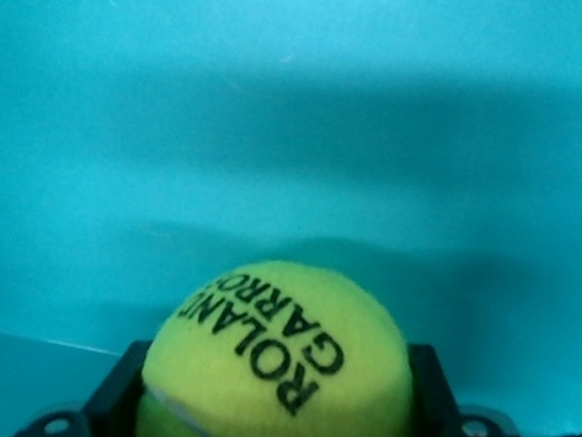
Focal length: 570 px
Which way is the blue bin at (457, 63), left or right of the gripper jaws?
right
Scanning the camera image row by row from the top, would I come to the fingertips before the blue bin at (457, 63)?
no
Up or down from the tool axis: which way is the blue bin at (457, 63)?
up
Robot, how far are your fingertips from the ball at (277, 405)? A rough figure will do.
5 cm
